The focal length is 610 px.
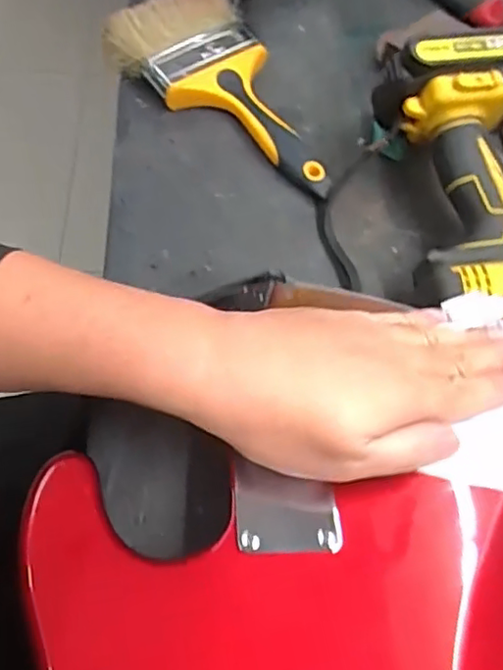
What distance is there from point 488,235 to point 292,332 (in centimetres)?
17.9

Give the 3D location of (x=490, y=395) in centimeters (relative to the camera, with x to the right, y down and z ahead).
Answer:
(13.2, 3.4, 35.2)

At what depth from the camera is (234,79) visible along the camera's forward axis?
505 mm

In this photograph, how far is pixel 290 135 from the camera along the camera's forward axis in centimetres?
48.9

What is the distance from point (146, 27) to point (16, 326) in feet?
1.064

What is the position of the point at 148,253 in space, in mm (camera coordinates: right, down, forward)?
(-75, -58, 438)

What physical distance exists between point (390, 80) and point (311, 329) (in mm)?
221

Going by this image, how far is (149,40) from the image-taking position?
50.5 cm

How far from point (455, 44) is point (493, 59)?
28 mm

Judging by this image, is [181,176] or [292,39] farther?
[292,39]

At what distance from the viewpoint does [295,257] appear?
448 millimetres

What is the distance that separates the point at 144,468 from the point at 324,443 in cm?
12.6

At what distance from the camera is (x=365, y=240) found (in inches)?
18.18

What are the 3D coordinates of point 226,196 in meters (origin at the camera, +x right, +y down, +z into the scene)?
(-0.021, -0.106, 0.471)

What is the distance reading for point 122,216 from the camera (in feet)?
1.478

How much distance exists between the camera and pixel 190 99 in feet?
1.643

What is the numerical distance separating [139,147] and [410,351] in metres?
0.280

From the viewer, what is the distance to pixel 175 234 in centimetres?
44.8

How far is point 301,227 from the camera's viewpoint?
46.2 cm
